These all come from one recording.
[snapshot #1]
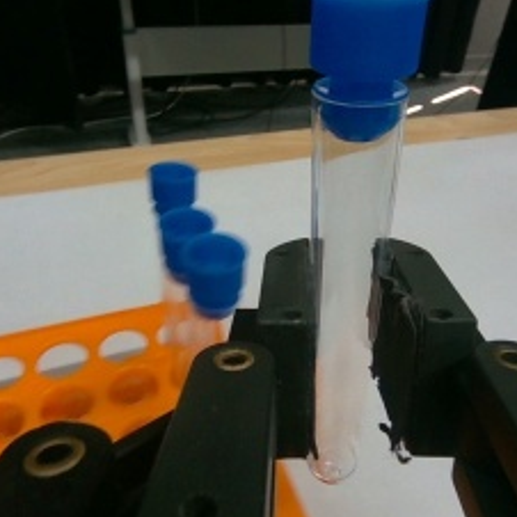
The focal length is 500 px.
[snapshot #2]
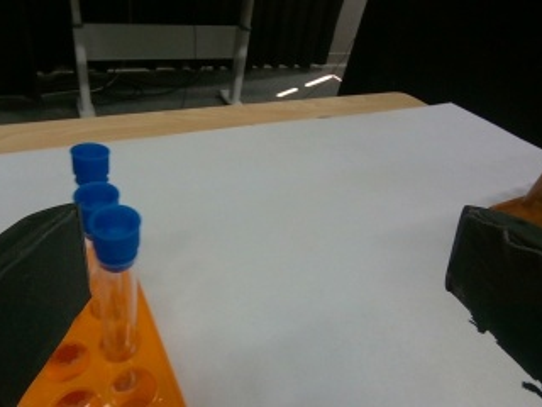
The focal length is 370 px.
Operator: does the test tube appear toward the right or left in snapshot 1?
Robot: right
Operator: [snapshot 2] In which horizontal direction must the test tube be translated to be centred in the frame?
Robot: right
